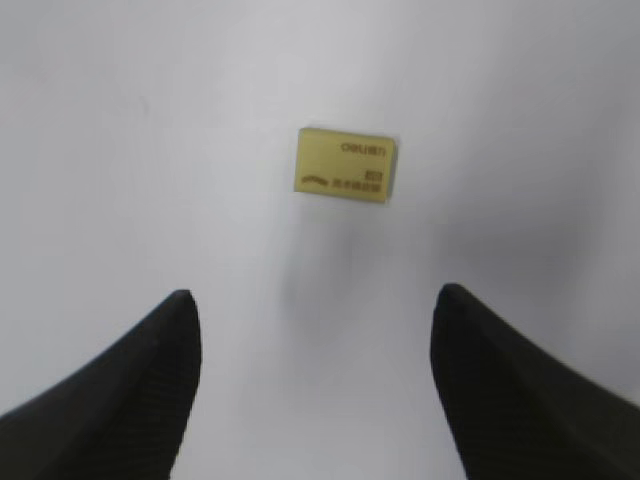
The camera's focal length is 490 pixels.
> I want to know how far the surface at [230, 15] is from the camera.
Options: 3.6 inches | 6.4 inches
6.4 inches
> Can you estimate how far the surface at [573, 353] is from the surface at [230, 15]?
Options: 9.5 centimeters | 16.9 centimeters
16.9 centimeters
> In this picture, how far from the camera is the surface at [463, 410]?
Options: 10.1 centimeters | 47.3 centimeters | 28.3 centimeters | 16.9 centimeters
10.1 centimeters
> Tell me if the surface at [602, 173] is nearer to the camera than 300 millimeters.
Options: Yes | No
Yes
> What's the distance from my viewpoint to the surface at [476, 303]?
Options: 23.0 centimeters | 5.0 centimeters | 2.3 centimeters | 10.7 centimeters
10.7 centimeters
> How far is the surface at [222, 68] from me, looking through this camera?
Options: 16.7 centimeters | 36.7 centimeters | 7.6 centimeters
16.7 centimeters
